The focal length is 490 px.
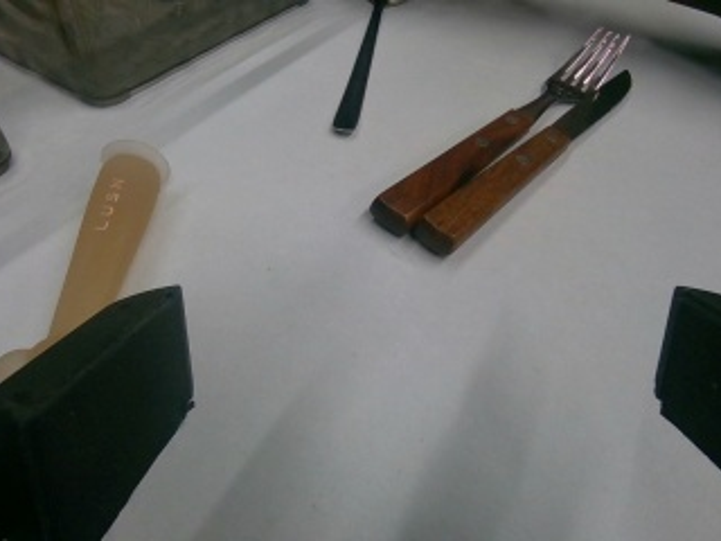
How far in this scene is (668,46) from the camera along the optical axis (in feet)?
1.048

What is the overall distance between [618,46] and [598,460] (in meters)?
0.251

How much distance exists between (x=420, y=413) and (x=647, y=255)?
0.119 meters

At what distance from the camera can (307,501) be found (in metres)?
0.117

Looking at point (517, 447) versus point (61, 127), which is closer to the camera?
point (517, 447)

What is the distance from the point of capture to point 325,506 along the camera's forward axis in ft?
0.384

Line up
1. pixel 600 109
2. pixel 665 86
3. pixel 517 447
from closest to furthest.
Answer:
pixel 517 447 < pixel 600 109 < pixel 665 86

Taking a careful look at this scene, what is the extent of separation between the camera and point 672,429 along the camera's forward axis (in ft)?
0.465

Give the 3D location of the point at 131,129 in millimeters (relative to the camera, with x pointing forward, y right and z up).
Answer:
(190, -88, 54)

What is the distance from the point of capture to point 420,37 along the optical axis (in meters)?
0.272

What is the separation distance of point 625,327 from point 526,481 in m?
0.070

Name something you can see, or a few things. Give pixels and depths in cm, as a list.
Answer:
- tan plastic utensil (109, 242): 13.9 cm

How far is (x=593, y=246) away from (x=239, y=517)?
0.506ft

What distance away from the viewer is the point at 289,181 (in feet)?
0.607

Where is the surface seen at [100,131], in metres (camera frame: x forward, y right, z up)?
(0.187, -0.098, 0.052)

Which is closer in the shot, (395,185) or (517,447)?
(517,447)

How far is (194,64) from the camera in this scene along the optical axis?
22.3 centimetres

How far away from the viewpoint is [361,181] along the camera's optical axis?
191 mm
